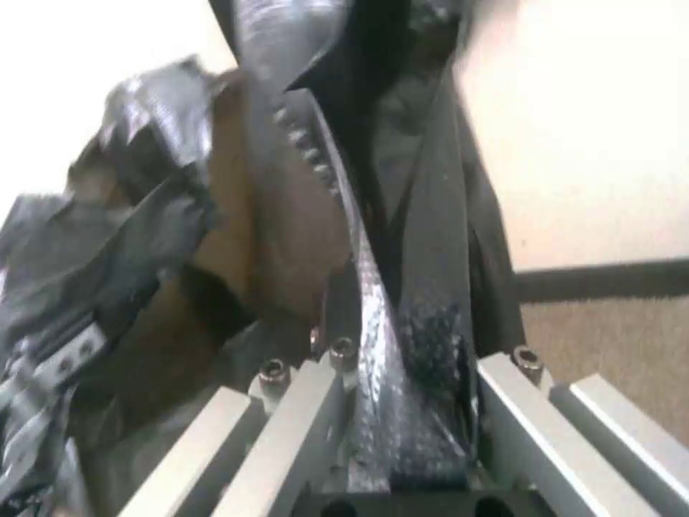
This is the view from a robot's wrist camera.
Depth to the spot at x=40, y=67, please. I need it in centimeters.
52.8 centimeters, roughly.
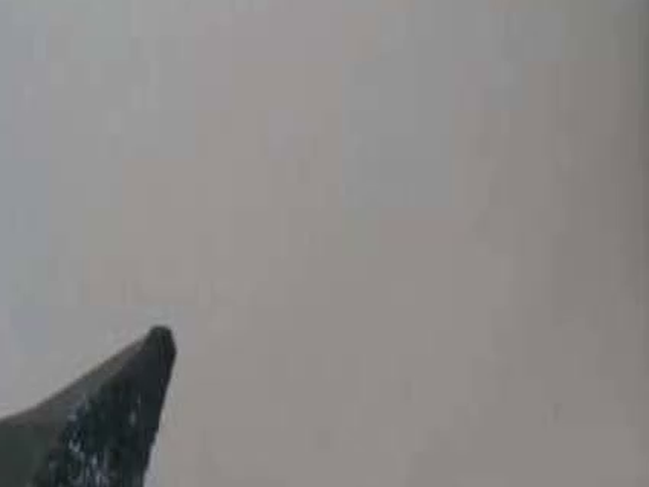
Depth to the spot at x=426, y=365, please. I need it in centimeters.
55.4 centimeters, roughly.
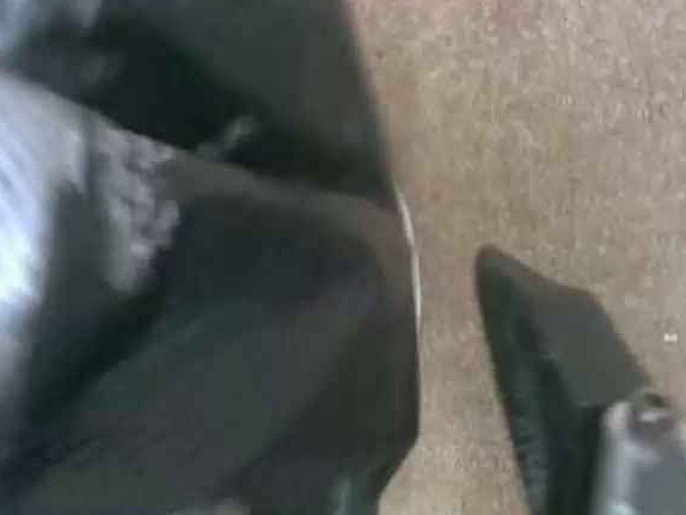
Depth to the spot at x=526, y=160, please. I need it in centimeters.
32.9 centimeters, roughly.
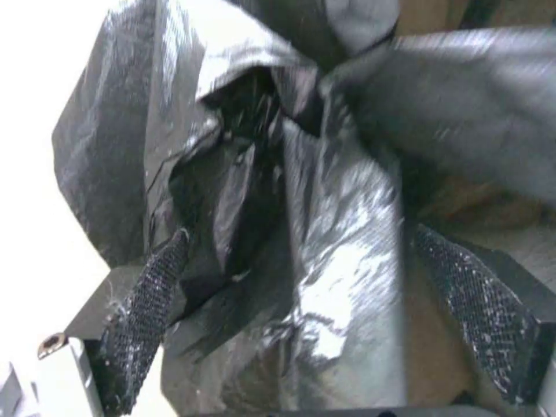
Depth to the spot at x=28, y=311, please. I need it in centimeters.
20.1 centimeters, roughly.
